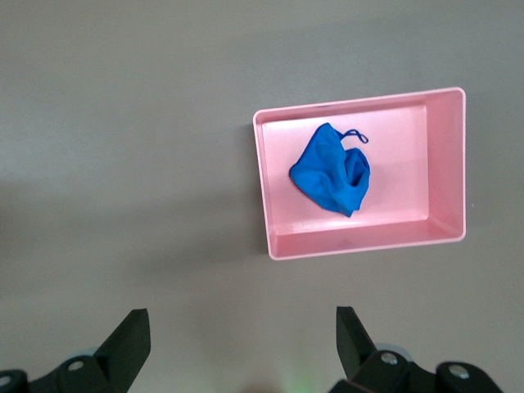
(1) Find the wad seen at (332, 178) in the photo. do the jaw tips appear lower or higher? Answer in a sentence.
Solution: In the photo, the jaw tips appear lower than the wad seen at (332, 178).
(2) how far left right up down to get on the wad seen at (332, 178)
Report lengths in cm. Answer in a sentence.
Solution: You'd go 13.1 centimeters right and 4.9 centimeters up.
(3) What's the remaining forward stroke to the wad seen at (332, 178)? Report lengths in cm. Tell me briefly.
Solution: Estimated 38.6 centimeters.
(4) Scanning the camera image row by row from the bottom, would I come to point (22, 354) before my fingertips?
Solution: Yes.
